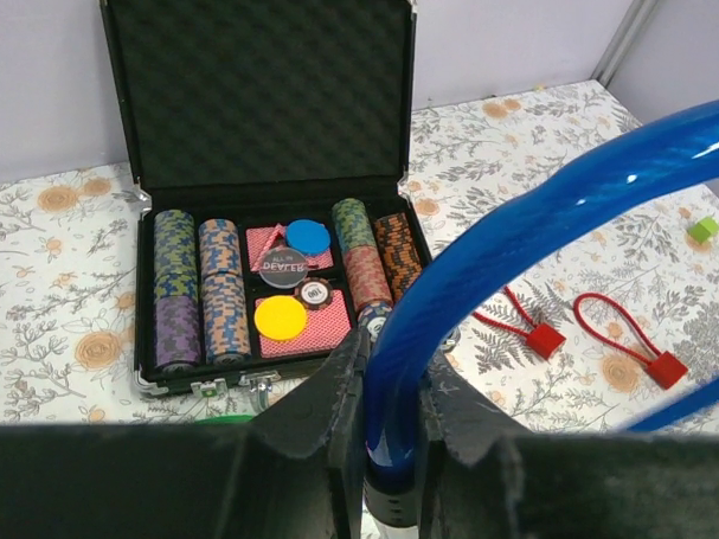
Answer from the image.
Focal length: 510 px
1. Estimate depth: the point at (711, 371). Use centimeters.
56
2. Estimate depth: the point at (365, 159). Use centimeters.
60
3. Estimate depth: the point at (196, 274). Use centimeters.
52
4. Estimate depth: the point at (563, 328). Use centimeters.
57
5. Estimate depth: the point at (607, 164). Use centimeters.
7
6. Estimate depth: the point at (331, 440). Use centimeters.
7
